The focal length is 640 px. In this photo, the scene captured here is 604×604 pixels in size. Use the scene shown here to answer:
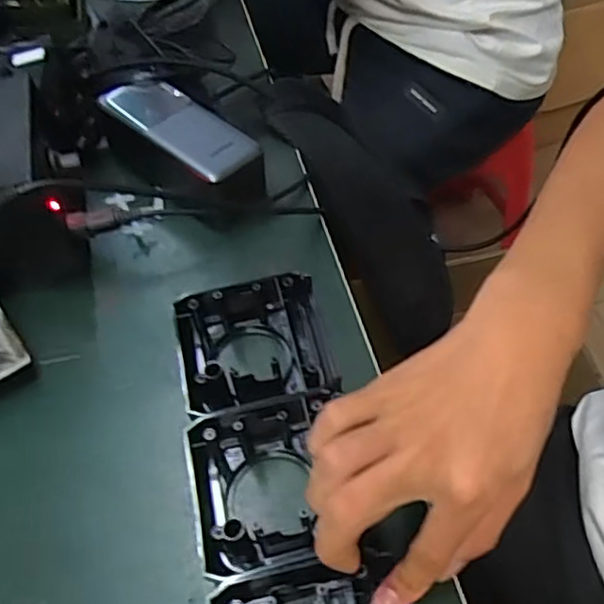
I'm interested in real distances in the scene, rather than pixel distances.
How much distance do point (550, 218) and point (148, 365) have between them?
0.860 ft

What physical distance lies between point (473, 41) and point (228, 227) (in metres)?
0.490

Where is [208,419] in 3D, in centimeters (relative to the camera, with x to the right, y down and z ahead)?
(-5.1, 6.6, 35.9)

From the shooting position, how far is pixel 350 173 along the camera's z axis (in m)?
0.559

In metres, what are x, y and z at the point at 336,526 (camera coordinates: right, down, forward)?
(0.015, 0.095, 0.266)

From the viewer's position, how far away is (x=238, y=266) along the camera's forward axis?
0.473 meters

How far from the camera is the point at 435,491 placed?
0.280 metres

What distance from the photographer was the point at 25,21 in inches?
23.34

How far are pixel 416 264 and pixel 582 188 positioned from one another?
0.240m

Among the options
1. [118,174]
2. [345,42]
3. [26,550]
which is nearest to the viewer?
[26,550]

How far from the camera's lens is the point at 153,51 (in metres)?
0.528

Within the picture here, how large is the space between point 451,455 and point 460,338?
0.065m

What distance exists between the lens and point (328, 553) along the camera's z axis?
10.83 inches

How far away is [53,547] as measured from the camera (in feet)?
1.141

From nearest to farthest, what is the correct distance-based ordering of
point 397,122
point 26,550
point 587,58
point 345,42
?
point 26,550, point 397,122, point 345,42, point 587,58

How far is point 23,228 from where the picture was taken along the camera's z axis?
0.456 metres

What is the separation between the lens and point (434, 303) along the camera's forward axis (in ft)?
1.971

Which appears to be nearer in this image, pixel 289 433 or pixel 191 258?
pixel 289 433

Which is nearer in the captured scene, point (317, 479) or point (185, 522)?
point (317, 479)

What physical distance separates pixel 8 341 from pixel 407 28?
629 millimetres

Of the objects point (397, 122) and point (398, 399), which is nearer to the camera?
point (398, 399)

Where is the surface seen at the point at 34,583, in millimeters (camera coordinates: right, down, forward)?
(-137, 146, 338)

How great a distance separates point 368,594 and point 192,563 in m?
0.095
